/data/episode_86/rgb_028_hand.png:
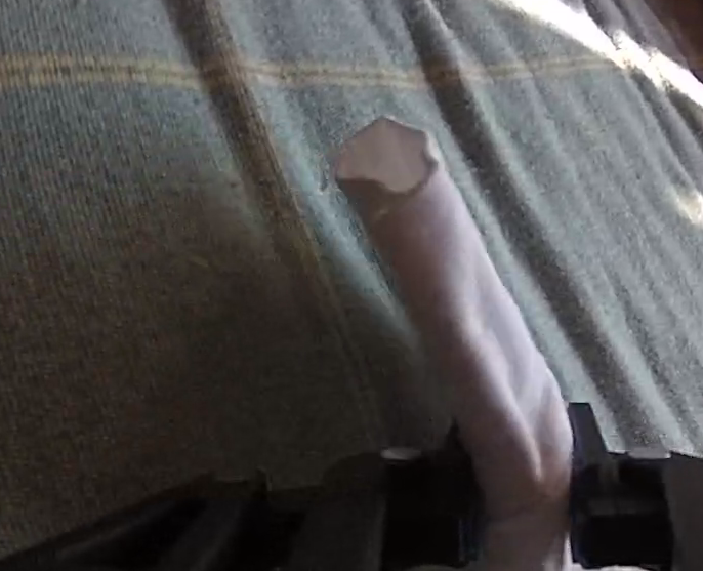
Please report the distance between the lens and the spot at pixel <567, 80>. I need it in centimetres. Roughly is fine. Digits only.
29
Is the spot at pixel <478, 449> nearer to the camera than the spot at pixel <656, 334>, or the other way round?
spot at pixel <478, 449>
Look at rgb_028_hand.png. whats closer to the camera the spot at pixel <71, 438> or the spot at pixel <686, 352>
spot at pixel <71, 438>
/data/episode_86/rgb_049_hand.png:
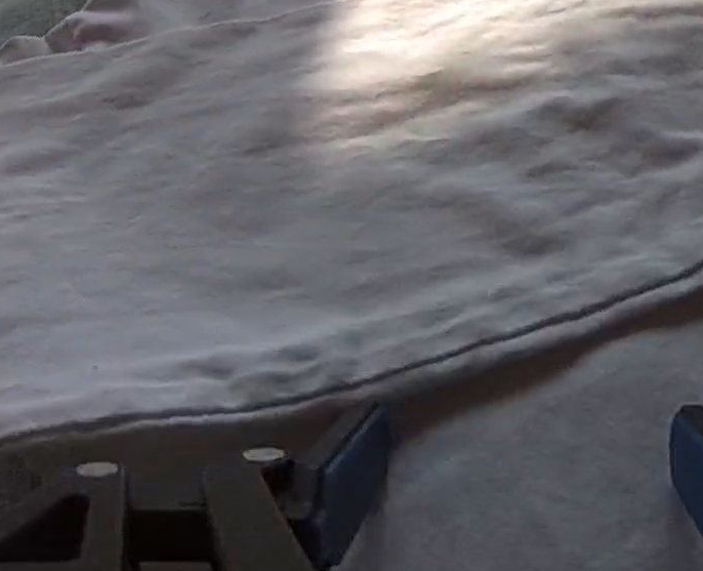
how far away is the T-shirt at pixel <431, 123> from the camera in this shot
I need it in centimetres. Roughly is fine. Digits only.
21
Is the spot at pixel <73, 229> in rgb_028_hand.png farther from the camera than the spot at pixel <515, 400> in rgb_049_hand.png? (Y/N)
N
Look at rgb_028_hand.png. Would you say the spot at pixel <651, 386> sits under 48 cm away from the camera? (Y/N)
Y
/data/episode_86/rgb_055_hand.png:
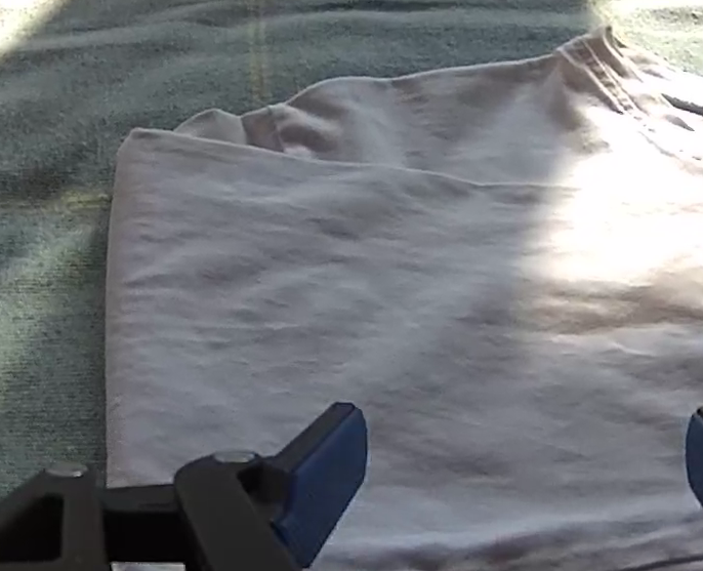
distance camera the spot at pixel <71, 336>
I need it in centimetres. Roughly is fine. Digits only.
22
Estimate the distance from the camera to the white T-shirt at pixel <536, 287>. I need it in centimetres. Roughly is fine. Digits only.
22
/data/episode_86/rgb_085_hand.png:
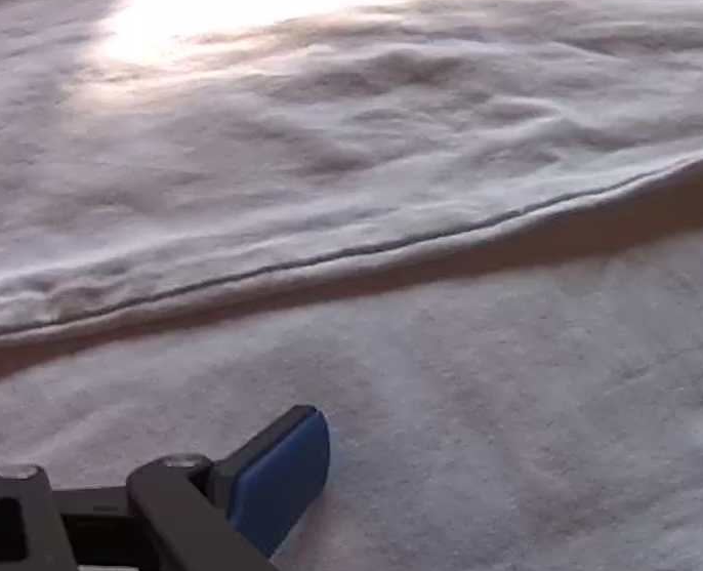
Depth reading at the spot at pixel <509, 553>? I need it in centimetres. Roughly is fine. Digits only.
16
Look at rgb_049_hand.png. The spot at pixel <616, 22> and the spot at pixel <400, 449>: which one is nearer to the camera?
spot at pixel <400, 449>
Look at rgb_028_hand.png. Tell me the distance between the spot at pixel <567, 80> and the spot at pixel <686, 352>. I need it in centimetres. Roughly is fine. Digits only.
12
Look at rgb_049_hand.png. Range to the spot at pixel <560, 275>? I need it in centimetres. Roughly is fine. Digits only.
18
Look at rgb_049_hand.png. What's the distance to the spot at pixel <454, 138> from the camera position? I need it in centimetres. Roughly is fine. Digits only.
21
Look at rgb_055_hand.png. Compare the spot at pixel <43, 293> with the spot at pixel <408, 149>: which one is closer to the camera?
spot at pixel <43, 293>
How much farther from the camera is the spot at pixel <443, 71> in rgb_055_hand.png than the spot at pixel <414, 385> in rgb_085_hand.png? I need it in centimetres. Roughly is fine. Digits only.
11
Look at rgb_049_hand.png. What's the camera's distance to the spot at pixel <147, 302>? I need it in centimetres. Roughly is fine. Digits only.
19
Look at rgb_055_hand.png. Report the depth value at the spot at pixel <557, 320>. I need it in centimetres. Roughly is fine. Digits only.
22
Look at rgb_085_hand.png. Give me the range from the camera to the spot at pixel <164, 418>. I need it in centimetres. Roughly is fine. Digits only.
17
